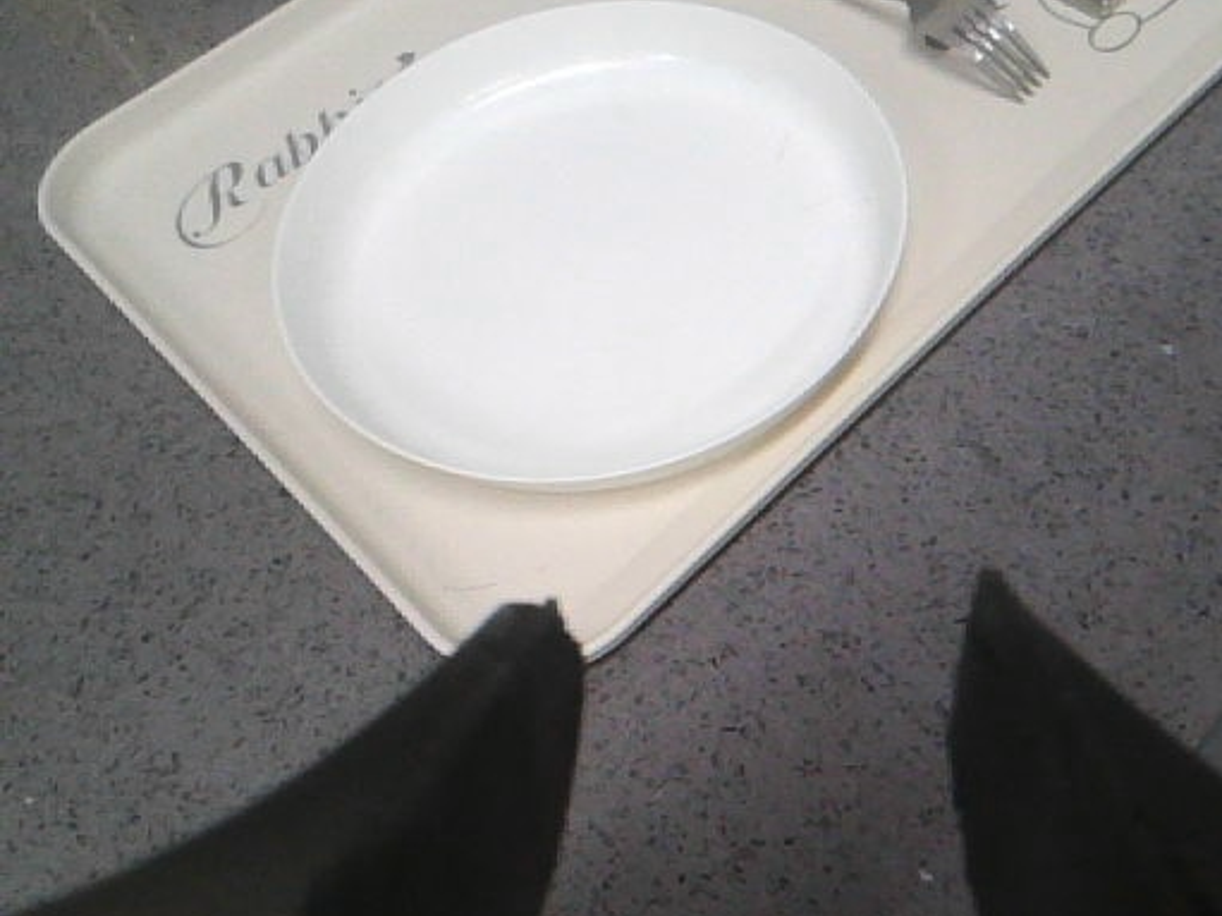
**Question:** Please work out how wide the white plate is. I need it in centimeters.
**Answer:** roughly 18.1 cm

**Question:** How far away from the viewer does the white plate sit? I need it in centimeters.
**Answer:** roughly 36.0 cm

